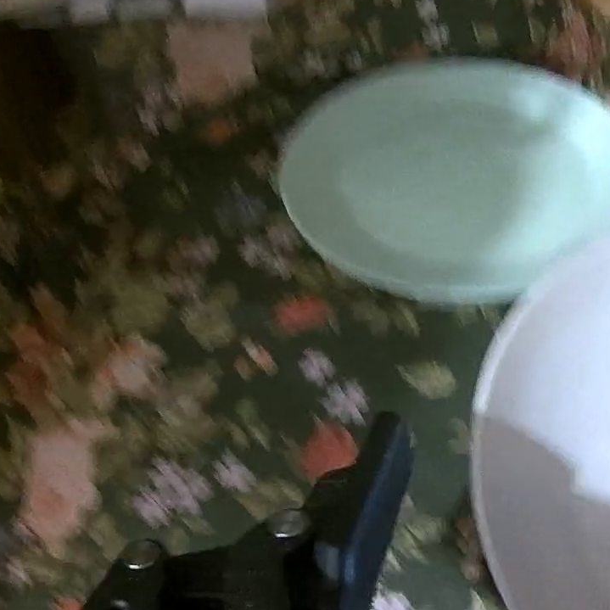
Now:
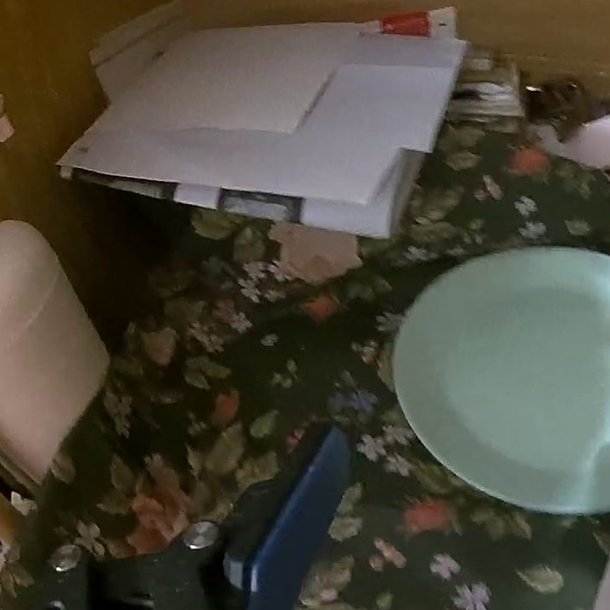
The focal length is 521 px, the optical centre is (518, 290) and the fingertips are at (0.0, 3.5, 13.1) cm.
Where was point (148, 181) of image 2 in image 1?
[47, 7]
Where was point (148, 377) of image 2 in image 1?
[40, 208]
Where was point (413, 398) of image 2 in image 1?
[299, 199]
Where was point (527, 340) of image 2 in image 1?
[429, 146]
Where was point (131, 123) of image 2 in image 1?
out of view
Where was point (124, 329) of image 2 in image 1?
[24, 168]
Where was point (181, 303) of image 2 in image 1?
[84, 147]
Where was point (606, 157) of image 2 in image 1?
out of view
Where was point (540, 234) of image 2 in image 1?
[444, 42]
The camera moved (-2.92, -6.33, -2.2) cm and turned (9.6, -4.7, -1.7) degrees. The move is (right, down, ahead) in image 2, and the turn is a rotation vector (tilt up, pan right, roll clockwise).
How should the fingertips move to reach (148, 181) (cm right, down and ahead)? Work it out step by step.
Match in image 1: (47, 7)
Lens distortion: too large to triangulate
Depth ≈ 20.4 cm
Right of the camera ≈ -18.2 cm
Down from the camera ≈ -5.3 cm
Offset = (right, down, depth) - fingertips = (-18.2, -5.3, 20.4) - (0.0, 3.5, 13.1) = (-18.2, -8.8, 7.3) cm
Would closing now pinch that exact spot? no
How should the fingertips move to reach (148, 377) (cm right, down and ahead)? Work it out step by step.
Match in image 1: (40, 208)
Lens distortion: too large to triangulate
Depth ≈ 22.0 cm
Right of the camera ≈ -19.5 cm
Down from the camera ≈ 4.6 cm
Offset = (right, down, depth) - fingertips = (-19.5, 4.6, 22.0) - (0.0, 3.5, 13.1) = (-19.5, 1.1, 8.9) cm
Would closing now pinch that exact spot? no
